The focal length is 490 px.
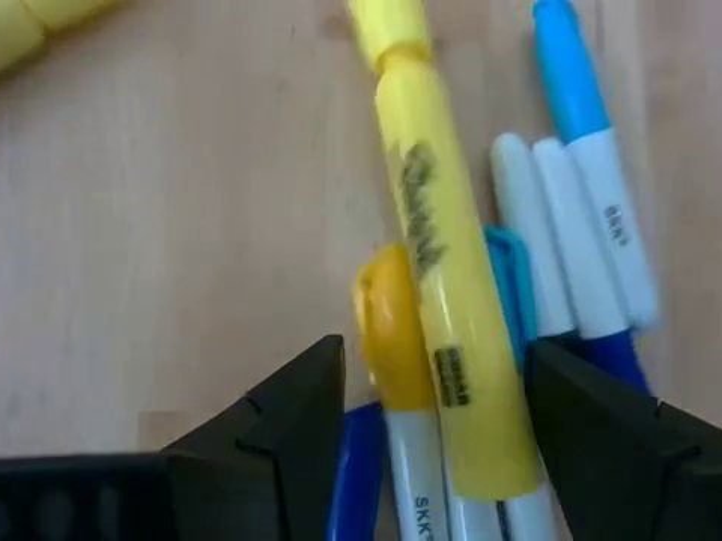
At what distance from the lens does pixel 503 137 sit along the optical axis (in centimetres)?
12.1

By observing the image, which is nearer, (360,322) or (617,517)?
(617,517)

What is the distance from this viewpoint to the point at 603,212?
0.384 ft

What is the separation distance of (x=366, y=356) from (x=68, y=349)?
6.8 cm

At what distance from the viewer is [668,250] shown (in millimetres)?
124

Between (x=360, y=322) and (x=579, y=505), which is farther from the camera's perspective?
(x=360, y=322)

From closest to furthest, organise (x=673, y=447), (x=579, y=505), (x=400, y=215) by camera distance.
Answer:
(x=673, y=447) → (x=579, y=505) → (x=400, y=215)

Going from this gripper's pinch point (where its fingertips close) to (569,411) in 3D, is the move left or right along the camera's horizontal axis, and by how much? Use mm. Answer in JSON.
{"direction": "right", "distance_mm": 18}

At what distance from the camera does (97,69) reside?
0.403 feet

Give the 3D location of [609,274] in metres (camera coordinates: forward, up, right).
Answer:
(0.115, -0.001, 0.061)

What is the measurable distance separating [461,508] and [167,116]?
116mm

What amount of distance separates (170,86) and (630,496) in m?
0.128

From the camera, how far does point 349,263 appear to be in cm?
12.0

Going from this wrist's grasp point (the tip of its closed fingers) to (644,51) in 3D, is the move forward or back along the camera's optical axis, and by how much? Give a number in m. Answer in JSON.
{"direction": "forward", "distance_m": 0.021}

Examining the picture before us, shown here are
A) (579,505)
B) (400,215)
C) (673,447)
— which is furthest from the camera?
(400,215)

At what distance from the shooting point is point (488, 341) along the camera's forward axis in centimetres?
9.6

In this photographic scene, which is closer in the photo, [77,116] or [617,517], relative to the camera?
[617,517]

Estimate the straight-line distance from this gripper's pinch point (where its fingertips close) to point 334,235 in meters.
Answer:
0.040

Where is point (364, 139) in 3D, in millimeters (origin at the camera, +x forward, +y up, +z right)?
(124, 33, 1)

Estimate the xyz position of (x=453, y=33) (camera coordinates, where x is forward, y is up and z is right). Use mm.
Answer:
(128, 63, 25)

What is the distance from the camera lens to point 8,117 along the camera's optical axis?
12.1cm

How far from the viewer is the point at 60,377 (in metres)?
0.115

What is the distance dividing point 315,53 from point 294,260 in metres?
0.054

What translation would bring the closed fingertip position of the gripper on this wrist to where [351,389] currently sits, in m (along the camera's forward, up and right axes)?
(0.008, -0.008, -0.020)

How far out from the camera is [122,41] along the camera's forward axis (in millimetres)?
124

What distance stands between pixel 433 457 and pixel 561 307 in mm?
46

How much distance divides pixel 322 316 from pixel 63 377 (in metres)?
0.060
